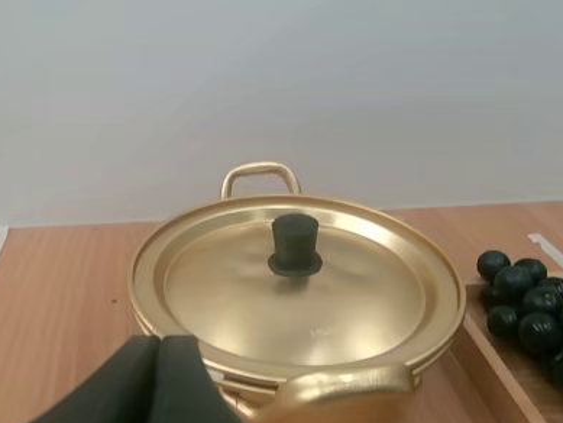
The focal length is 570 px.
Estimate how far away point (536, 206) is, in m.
0.518
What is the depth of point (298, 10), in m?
0.425
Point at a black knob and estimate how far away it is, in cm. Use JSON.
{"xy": [294, 245], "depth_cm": 27.7}
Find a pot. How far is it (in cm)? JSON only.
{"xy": [340, 422], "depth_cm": 24.6}
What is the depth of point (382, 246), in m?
0.325
